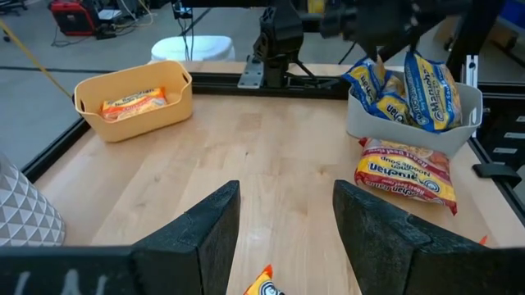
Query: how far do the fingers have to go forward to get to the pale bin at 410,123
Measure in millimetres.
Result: Roughly 323 millimetres.
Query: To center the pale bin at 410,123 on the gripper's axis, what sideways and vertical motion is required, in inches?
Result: It's 8.9 inches right and 2.0 inches down.
